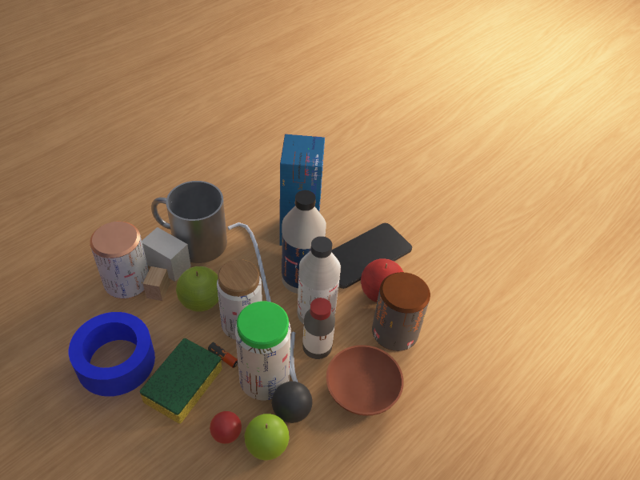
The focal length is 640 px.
Q1. Can you tell how far the ball seen at (292, 402) is from the camera? [inches]
A1. About 34.1 inches from the camera.

Q2. please estimate depth for pixel (320, 126)
[inches]
A2. That's 52.9 inches.

Q3. Say the depth of the can seen at (120, 258). [inches]
A3. About 37.5 inches from the camera.

Q4. Camera-to-pixel (264, 286) range? [inches]
A4. That's 41.4 inches.

